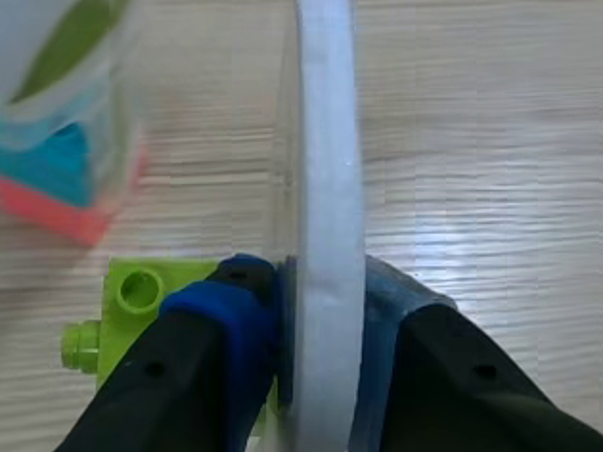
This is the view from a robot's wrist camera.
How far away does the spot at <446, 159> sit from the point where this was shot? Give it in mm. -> ~247 mm
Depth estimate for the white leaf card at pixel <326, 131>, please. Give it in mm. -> ~118 mm
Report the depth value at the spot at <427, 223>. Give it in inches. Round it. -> ~9 in
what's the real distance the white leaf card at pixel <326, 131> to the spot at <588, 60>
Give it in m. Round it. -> ~0.19 m
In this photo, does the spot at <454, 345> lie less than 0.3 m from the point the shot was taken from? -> yep
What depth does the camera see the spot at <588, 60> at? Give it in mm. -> ~278 mm
